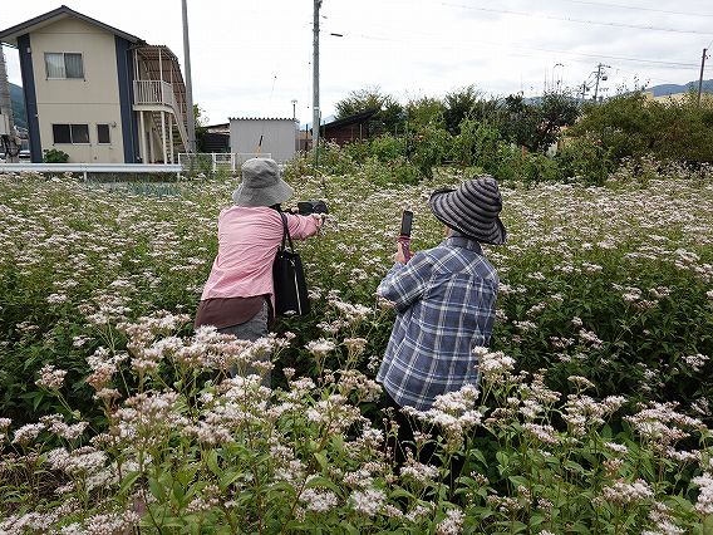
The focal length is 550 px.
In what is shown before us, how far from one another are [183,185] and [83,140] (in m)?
20.4

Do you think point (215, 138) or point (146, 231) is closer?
point (146, 231)

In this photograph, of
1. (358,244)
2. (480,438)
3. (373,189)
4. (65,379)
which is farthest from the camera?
(373,189)

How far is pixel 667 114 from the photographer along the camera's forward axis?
18014mm

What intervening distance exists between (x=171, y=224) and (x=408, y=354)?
483 cm

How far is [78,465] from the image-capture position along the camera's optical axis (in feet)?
6.49

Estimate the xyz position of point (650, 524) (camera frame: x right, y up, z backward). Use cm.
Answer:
(110, -96, -203)

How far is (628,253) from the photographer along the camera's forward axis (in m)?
5.15

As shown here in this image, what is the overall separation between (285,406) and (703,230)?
17.8 ft

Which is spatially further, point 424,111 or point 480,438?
point 424,111

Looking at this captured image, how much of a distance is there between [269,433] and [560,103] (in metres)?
26.1

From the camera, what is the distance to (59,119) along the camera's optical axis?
28.5 m

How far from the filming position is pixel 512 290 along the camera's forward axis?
4.58 m

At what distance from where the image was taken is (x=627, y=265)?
17.2 feet

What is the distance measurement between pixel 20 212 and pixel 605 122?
1773cm

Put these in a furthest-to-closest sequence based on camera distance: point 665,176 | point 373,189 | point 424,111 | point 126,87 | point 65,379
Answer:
point 424,111 > point 126,87 > point 665,176 > point 373,189 > point 65,379

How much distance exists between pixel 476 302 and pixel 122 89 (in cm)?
3034

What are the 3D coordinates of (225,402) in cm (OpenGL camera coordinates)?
(-54, -56, -225)

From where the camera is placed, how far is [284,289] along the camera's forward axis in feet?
14.2

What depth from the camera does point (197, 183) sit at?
42.1 ft

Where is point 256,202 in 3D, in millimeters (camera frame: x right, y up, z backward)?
(-799, 518, -4383)

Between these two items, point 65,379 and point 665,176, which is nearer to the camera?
point 65,379

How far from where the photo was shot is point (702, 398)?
4.15 m
